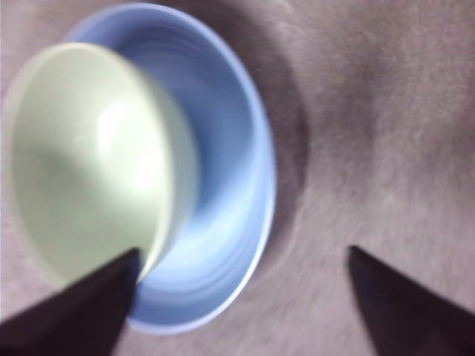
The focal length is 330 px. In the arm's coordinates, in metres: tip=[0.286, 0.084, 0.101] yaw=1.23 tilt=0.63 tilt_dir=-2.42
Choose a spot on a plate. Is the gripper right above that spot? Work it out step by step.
Plate: at (231, 185)
Spot straight below the gripper: (315, 222)
Error right in the image ≈ -0.053 m
Error up in the image ≈ 0.017 m
Image right, in the arm's axes = (cos(yaw), sin(yaw)) = (cos(1.23), sin(1.23)) = (0.334, 0.942)
Image up, in the arm's axes = (-sin(yaw), cos(yaw)) = (-0.942, 0.334)
Move = error right × image right + error up × image up = -0.053 × (0.334, 0.942) + 0.017 × (-0.942, 0.334) = (-0.034, -0.044) m
New position = tip + move = (0.286, 0.084) + (-0.034, -0.044) = (0.252, 0.040) m
Distance to move = √((-0.034)² + (-0.044)²) = 0.056 m
Lined up (within 0.02 m)? 0.056 ≥ 0.02, so no
